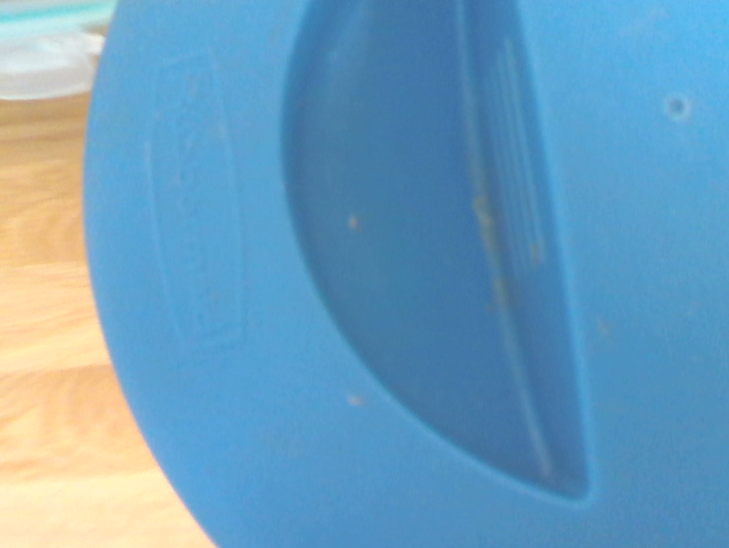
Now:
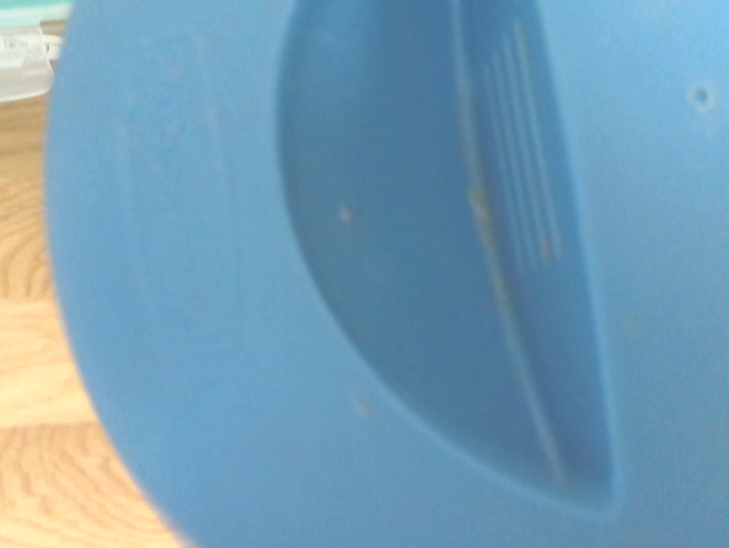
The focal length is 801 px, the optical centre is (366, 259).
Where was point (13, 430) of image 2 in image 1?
[84, 368]
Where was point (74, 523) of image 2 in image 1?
[138, 442]
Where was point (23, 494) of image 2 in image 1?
[96, 420]
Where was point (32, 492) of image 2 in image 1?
[103, 419]
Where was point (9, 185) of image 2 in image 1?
[67, 164]
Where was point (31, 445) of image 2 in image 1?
[99, 380]
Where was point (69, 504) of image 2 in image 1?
[133, 427]
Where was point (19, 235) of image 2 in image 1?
[78, 207]
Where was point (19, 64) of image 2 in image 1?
[67, 63]
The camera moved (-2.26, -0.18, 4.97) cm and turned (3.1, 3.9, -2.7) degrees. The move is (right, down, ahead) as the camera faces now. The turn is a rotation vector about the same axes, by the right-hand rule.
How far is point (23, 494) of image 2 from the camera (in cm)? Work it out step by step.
Match in image 1: (96, 420)
Lens distortion: small
With the camera's turn undone = (96, 420) rotated by (-3.1, -3.9, 2.7) degrees = (21, 456)
Disparity in y = 456 - 494 = -38 px
Pixels from centre = 456 - 259 = 197 px
Depth = (focal length * move down - pixels from centre * move ahead) / disparity = (801 * (-0.18) - 197 * 4.97) / (-38) = (-144.18 - 979.09) / (-38) = -1123.27 / (-38) = 29.6 cm
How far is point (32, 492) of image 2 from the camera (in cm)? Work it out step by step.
Match in image 1: (103, 419)
Lens distortion: small
With the camera's turn undone = (103, 419) rotated by (-3.1, -3.9, 2.7) degrees = (29, 455)
Disparity in y = 455 - 492 = -37 px
Pixels from centre = 455 - 259 = 196 px
Depth = (focal length * move down - pixels from centre * move ahead) / disparity = (801 * (-0.18) - 196 * 4.97) / (-37) = (-144.18 - 974.12) / (-37) = -1118.3 / (-37) = 30.2 cm
